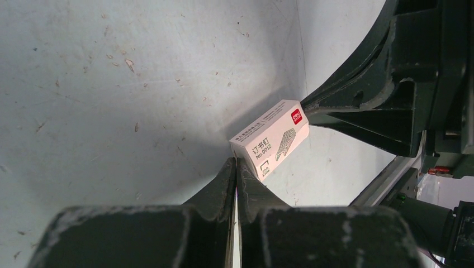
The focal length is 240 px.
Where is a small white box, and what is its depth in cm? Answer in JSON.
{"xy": [264, 143], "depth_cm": 14.5}
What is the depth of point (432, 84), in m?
0.069
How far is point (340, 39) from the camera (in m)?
0.218
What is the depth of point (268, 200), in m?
0.082
